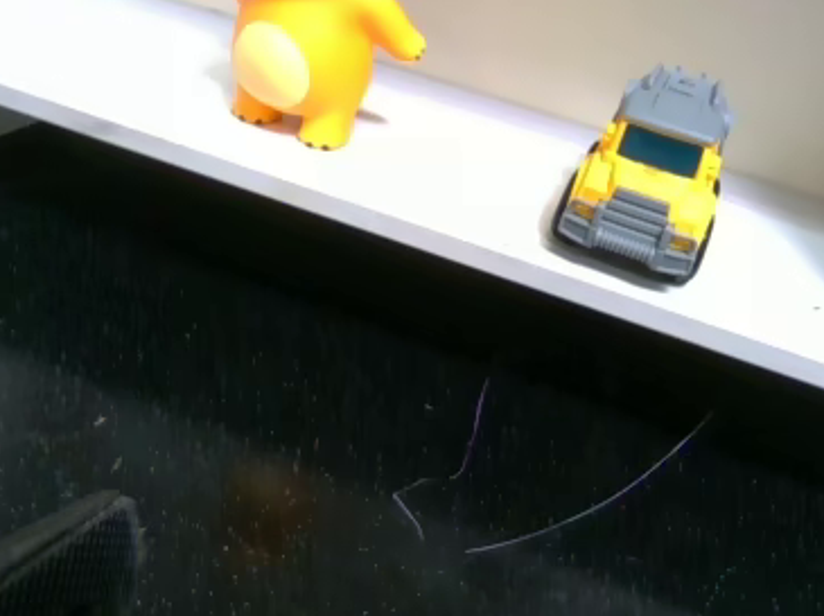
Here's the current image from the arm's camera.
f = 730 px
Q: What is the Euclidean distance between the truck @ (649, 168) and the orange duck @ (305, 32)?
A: about 158 millimeters
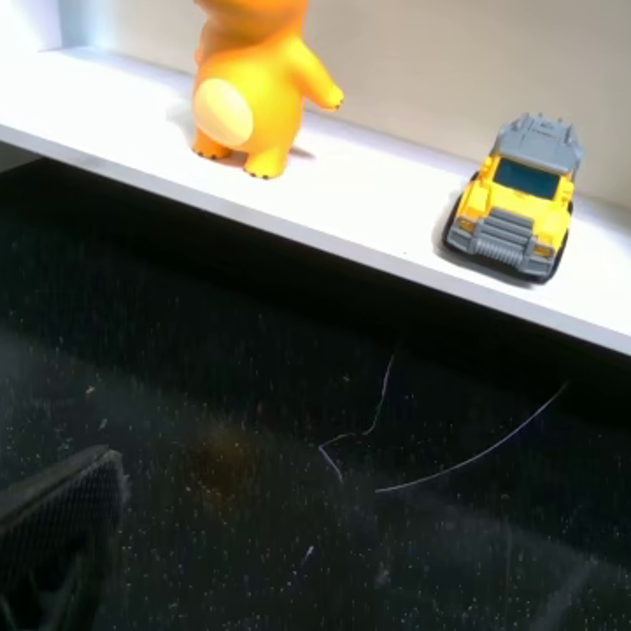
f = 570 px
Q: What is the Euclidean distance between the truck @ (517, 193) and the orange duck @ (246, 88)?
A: about 159 millimeters
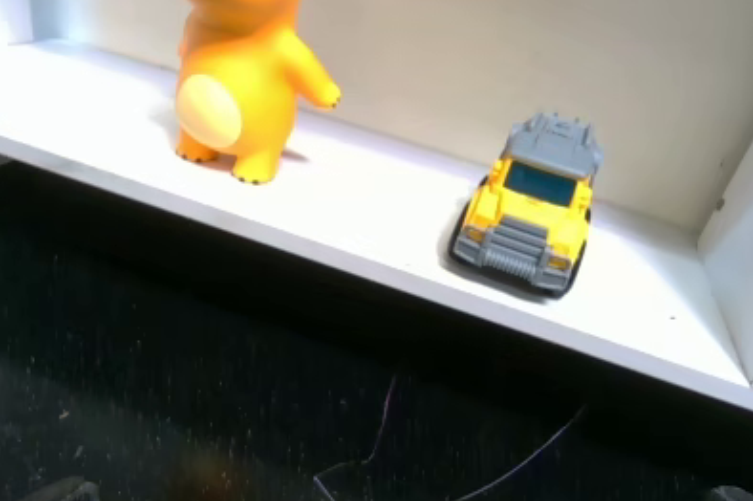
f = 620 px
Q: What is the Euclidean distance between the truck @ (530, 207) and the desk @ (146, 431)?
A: about 216 millimeters
